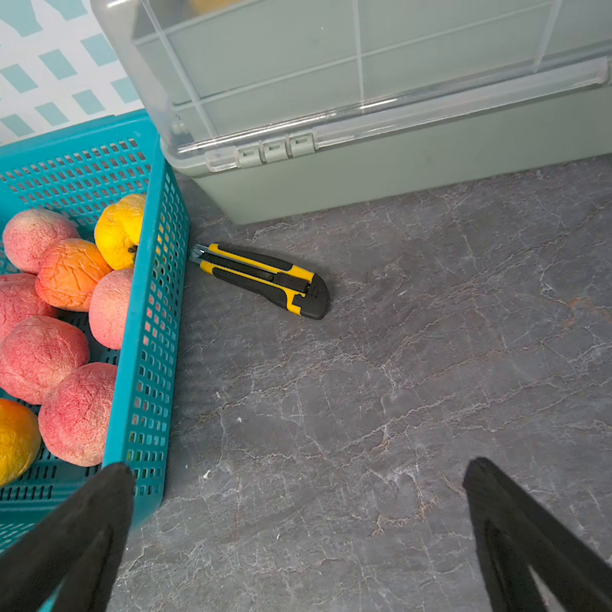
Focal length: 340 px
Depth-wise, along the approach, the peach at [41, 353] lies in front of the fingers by 0.177 m.
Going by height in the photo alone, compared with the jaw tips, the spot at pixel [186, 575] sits lower.
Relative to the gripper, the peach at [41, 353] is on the left.
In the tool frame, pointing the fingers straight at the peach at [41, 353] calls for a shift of 0.221 m left and 0.084 m down.
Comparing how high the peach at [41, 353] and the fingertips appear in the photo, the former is higher.
